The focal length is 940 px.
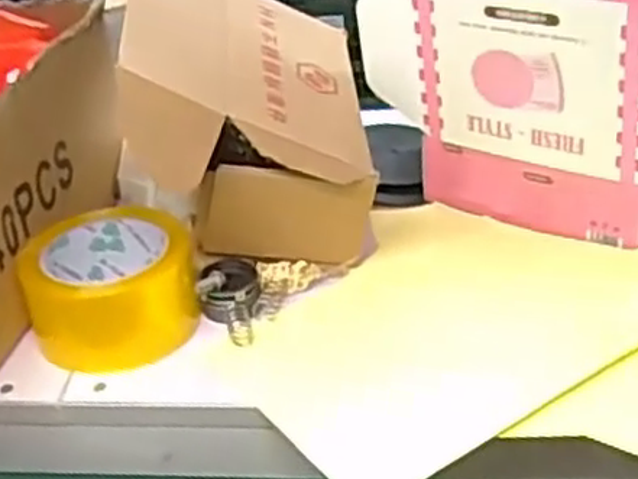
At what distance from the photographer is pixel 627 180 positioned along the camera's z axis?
0.598m

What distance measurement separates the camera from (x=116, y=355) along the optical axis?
1.870 feet

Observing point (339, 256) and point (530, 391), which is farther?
point (339, 256)

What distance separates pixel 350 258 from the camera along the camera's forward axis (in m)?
0.621

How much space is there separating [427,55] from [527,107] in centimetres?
7.6

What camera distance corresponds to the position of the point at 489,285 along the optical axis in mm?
692

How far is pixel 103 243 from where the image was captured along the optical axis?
62.0 centimetres

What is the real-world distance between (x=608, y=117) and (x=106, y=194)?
357mm

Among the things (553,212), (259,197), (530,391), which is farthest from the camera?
(553,212)

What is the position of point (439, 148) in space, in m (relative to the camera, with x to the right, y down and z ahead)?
(0.084, -0.064, 0.671)

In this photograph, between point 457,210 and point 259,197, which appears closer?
point 259,197

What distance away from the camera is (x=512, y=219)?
26.34 inches

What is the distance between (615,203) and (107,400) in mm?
339

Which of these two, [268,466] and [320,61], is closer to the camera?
[268,466]

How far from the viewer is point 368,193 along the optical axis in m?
0.590

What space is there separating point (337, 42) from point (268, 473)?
0.330 meters

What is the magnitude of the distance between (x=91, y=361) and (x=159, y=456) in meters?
0.075

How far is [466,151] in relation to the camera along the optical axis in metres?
0.661

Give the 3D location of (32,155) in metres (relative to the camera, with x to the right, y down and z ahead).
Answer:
(-0.183, -0.054, 0.591)

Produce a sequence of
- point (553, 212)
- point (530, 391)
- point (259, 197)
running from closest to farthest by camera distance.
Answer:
point (530, 391) < point (259, 197) < point (553, 212)

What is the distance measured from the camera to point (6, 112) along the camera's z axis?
1.797 feet

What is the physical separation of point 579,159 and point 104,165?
33.4 cm

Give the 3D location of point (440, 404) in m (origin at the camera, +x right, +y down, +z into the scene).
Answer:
(0.066, 0.089, 0.520)
